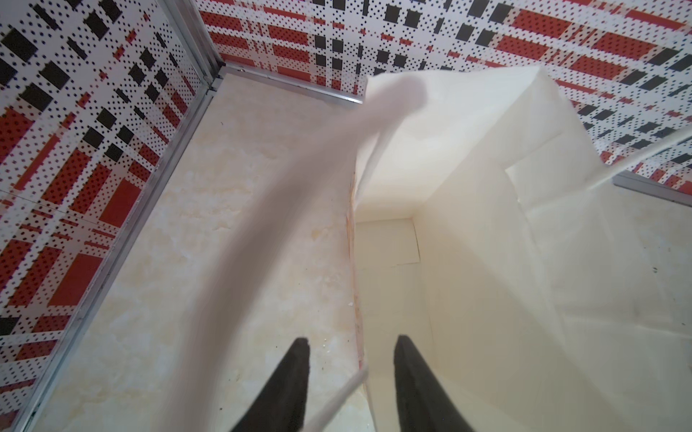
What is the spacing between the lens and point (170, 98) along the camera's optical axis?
43.3cm

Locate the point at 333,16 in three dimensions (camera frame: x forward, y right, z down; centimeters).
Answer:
(37.4, -2.7, -28.4)

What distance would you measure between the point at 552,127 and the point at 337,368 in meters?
0.33

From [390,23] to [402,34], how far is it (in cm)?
2.6

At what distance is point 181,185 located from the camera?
38.2 cm

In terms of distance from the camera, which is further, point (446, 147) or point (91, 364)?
point (91, 364)

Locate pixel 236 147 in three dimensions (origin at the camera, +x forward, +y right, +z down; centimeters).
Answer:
(41.2, -19.4, -10.4)

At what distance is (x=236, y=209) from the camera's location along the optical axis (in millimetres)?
378

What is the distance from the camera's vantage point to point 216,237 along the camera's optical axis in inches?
14.26

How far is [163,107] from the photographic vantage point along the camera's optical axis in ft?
1.39

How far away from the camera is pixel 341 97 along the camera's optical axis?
1.571ft

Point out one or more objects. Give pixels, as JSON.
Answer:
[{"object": "tall cream-white paper carrier bag", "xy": [468, 262]}, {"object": "thin white cord handle", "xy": [339, 401]}]

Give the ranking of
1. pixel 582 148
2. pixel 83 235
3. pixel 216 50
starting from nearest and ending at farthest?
pixel 582 148
pixel 83 235
pixel 216 50

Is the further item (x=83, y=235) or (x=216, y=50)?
(x=216, y=50)

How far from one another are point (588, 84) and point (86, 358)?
31.21 inches

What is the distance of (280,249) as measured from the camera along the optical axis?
1.195 ft

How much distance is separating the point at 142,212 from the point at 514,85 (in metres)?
0.53

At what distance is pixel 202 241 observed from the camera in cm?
35.9
